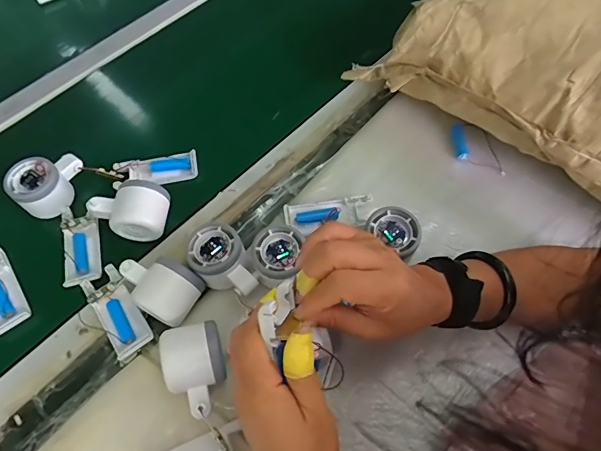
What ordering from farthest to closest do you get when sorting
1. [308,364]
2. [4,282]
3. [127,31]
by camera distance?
1. [127,31]
2. [4,282]
3. [308,364]

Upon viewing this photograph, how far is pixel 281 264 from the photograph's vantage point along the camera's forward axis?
1.427ft

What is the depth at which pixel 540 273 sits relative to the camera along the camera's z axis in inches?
16.04

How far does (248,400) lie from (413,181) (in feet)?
1.154

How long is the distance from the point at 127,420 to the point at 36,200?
0.272 meters

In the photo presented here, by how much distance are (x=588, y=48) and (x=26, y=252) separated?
2.067 feet

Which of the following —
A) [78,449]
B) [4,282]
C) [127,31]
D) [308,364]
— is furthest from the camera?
[127,31]

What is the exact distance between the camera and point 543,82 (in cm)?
41.7

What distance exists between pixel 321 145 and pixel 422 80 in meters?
0.144

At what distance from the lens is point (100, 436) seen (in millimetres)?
394

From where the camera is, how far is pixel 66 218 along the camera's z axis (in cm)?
51.1

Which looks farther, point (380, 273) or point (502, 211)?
point (502, 211)

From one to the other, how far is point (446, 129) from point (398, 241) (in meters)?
0.195

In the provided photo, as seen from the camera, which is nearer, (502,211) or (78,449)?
(78,449)

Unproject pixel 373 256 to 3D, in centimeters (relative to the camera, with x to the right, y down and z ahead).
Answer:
(5.2, 2.2, 30.5)

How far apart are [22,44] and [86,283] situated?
0.519 metres

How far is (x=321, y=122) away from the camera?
0.606 metres

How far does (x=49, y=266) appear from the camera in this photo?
19.52 inches

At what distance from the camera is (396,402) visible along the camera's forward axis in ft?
1.351

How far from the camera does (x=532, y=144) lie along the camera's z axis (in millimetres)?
458

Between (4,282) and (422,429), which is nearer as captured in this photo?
(422,429)

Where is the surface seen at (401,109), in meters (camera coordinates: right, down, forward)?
(0.133, -0.153, 0.564)

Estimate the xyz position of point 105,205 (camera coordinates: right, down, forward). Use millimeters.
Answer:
(-218, -22, 475)
